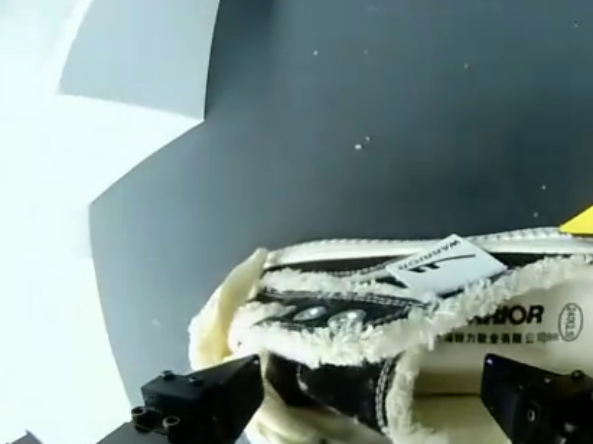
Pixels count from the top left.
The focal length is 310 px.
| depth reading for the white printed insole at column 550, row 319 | 0.091 meters. |
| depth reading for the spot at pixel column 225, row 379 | 0.083 meters. |
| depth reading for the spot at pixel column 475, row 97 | 0.134 meters. |
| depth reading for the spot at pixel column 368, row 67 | 0.170 meters. |
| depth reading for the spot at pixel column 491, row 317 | 0.109 meters. |
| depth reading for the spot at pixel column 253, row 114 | 0.222 meters. |
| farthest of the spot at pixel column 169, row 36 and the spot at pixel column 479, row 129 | The spot at pixel column 169, row 36. |
